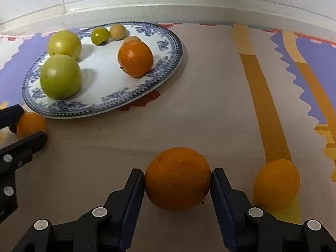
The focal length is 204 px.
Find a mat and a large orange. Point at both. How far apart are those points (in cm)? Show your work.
Mat: pixel (207, 106), depth ≈ 19.5 cm
Large orange: pixel (177, 178), depth ≈ 10.3 cm
Difference in the image plane ≈ 5.2 cm
Depth difference = 19.5 - 10.3 = 9.2 cm
Straight-line distance = √(difference in the image plane² + depth difference²) = √(5.2² + 9.2²) = 10.6 cm
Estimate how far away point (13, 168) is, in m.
0.104
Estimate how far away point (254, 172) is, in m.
0.148
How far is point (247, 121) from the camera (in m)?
0.182
